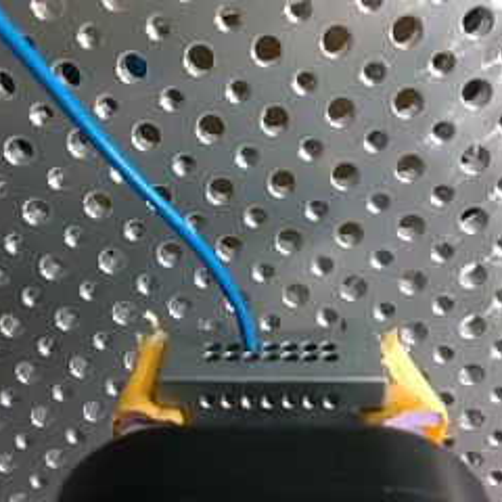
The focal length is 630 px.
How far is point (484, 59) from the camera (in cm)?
18.5
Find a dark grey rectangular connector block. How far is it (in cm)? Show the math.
Location: (312, 379)
Edge pixels: (159, 377), (381, 371)
Apparent span = √((381 - 159)² + (377 - 371)²) = 222 px
Physical span ≈ 4.0 cm
Depth = focal length × physical span / apparent span = 630 × 4.0 / 222 = 11.4 cm
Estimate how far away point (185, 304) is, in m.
0.22
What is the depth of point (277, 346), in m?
0.12
